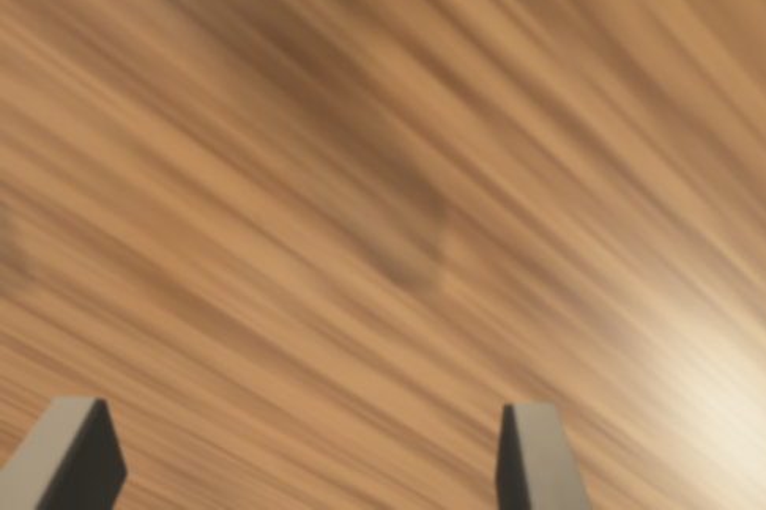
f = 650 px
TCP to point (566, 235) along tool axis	2.0 centimeters
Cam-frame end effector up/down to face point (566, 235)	up
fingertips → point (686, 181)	7.4 centimeters
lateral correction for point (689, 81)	right
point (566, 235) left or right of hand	right
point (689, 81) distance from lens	9.6 centimeters
